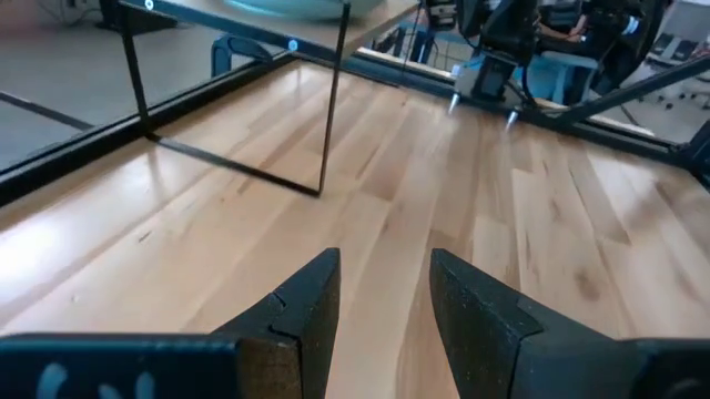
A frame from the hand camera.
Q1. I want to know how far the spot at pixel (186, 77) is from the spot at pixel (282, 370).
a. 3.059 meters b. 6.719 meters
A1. a

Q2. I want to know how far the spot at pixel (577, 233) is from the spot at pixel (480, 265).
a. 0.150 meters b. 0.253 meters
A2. a

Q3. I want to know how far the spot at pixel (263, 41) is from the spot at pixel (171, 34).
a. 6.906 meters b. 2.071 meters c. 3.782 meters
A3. c

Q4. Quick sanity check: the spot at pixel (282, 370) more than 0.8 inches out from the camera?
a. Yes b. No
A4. a

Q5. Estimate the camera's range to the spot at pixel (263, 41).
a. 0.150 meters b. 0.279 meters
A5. b

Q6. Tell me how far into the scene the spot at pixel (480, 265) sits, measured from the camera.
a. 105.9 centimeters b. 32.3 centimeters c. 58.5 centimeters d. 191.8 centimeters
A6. b

